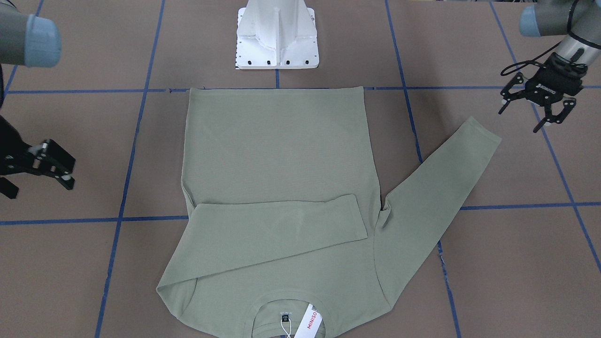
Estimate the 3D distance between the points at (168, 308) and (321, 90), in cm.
71.6
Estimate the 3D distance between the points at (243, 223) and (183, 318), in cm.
24.5
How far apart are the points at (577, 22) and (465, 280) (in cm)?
60.5
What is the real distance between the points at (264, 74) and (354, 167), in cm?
41.4
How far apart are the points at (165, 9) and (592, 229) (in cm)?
144.7
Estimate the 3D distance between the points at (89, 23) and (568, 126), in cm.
156.0
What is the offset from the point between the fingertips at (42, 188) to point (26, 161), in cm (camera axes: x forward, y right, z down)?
-7.1, 3.2, -4.4
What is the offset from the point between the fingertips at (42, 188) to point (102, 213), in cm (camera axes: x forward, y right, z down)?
25.4, -5.3, 7.7
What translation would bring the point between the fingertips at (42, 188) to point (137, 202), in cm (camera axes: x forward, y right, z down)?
27.0, 2.7, 4.9
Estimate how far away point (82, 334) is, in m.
0.70
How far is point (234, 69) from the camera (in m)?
1.02
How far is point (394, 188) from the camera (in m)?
0.88
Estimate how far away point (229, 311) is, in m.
0.73
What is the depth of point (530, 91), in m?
0.76
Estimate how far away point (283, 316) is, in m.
0.73
